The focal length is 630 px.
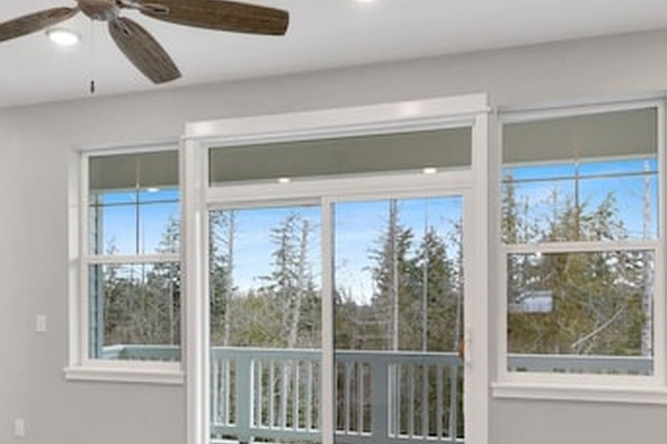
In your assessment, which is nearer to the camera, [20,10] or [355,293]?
[20,10]

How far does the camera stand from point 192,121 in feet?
13.5

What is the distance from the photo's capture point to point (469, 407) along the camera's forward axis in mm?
3634

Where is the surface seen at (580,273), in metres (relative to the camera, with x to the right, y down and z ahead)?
(1.36, 0.30, 3.62)

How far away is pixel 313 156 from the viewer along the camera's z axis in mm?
4027

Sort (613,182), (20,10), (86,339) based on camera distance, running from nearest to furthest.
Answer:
(20,10)
(613,182)
(86,339)

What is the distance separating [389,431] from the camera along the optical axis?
150 inches

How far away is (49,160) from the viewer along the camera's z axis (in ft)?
14.3

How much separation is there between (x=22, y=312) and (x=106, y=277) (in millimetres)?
644

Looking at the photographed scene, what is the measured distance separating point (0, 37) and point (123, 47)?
1.51 ft

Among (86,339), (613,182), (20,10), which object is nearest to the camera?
(20,10)

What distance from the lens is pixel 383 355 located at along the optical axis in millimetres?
3845

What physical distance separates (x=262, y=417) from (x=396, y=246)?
143 centimetres

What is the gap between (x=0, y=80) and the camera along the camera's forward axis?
392cm

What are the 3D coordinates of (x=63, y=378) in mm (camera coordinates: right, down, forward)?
(-1876, 1089, 4175)

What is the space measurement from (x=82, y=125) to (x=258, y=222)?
1.44 meters

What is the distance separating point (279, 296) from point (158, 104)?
152 cm

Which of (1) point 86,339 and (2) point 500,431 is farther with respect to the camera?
(1) point 86,339

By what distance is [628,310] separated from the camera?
3560mm

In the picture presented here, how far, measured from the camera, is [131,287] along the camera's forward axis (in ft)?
14.2

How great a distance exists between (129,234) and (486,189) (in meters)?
2.41

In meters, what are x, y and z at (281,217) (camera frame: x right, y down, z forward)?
(-0.34, -0.03, 4.07)

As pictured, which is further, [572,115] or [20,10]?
[572,115]
